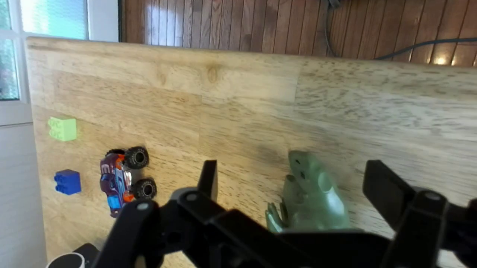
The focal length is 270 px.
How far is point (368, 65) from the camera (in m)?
0.202
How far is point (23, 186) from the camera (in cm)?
140.0
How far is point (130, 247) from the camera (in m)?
0.086
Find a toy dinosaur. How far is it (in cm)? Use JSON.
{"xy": [313, 209], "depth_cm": 19.3}
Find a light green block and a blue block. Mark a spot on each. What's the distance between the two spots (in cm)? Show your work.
Light green block: pixel (62, 127), depth ≈ 39.2 cm
Blue block: pixel (67, 177), depth ≈ 41.2 cm
Offset across the image ≈ 7.5 cm
Depth offset = 41.2 - 39.2 = 2.0 cm
Straight-line distance = √(offset across the image² + depth offset²) = √(7.5² + 2.0²) = 7.8 cm
